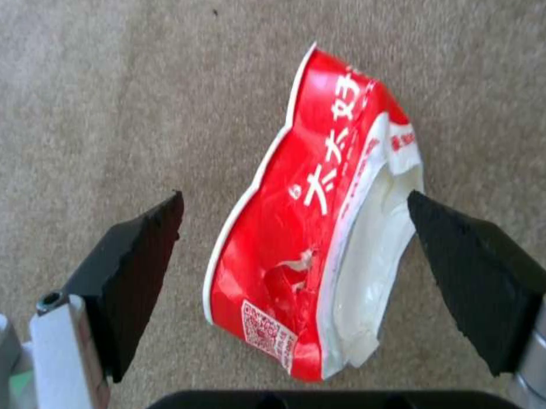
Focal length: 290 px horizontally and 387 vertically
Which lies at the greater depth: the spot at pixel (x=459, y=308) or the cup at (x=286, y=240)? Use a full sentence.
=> Of the spot at pixel (x=459, y=308) and the cup at (x=286, y=240), the one sitting further away is the cup at (x=286, y=240).
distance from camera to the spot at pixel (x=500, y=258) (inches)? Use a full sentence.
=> In this image, the depth of the spot at pixel (x=500, y=258) is roughly 3.0 in.
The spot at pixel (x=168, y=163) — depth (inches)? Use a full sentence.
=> The spot at pixel (x=168, y=163) has a depth from the camera of 9.2 in.
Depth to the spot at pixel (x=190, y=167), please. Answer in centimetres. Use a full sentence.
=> From the lens, the spot at pixel (x=190, y=167) is about 22.6 cm away.
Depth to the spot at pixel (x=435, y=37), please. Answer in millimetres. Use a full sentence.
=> The z-distance from the camera to the spot at pixel (x=435, y=37) is 194 mm.
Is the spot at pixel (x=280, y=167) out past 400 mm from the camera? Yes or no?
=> no
